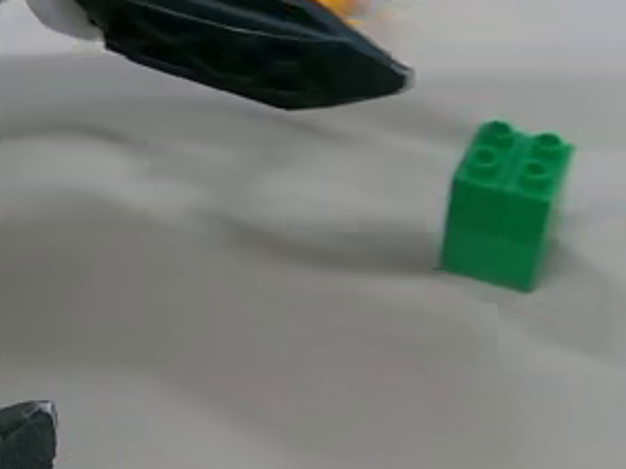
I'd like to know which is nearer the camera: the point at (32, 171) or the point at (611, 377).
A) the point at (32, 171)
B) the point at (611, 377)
B
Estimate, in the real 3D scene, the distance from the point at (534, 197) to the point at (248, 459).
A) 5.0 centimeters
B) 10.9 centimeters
B
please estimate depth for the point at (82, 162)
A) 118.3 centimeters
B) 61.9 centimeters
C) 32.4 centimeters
C
